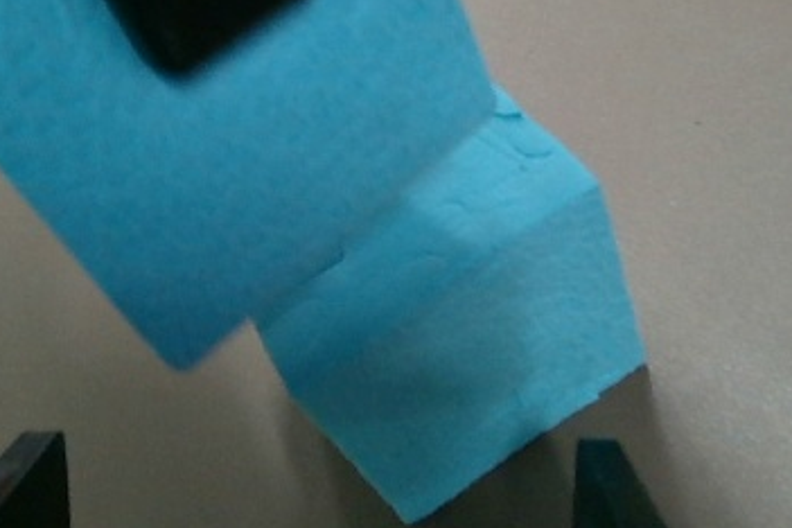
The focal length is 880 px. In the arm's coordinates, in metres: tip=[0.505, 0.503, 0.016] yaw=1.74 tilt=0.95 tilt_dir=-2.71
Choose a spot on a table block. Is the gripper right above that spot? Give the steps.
Table block: at (454, 326)
Where the gripper would land: (329, 456)
Gap right in the picture: about 0.031 m
Gap up in the picture: about 0.010 m
Picture right, in the arm's axes = (cos(yaw), sin(yaw)) = (cos(1.74), sin(1.74)) = (-0.168, 0.986)
Picture up, in the arm's axes = (-sin(yaw), cos(yaw)) = (-0.986, -0.168)
Move = gap right * picture right + gap up * picture up = 0.031 * (-0.168, 0.986) + 0.010 * (-0.986, -0.168) = (-0.015, 0.029) m
New position = tip + move = (0.505, 0.503) + (-0.015, 0.029) = (0.490, 0.532) m
Distance to move = sqrt((-0.015)^2 + 0.029^2) = 0.033 m
Lined up (within 0.02 m)? 0.033 >= 0.02, so no
